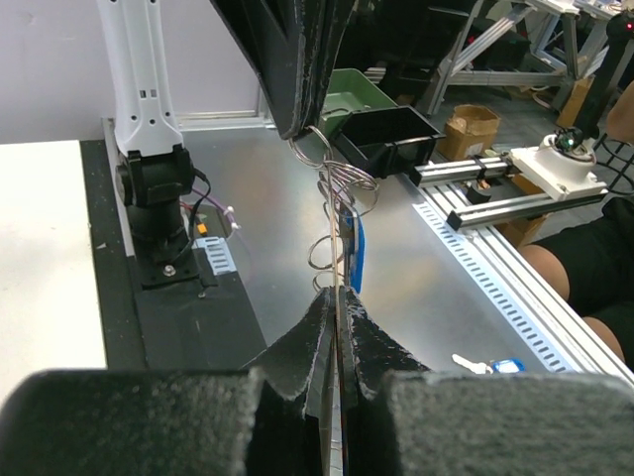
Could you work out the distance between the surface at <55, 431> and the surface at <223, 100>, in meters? approx 0.877 meters
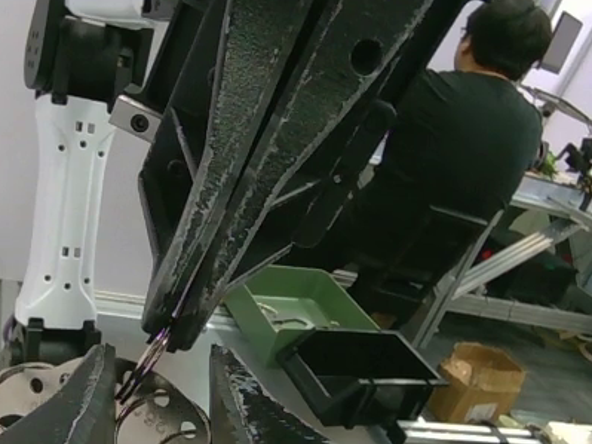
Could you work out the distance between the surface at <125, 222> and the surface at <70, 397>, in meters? approx 0.788 meters
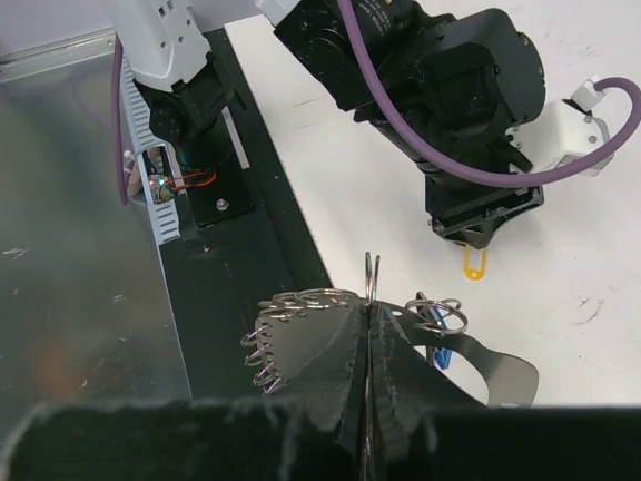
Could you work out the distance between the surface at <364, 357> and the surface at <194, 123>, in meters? approx 0.466 meters
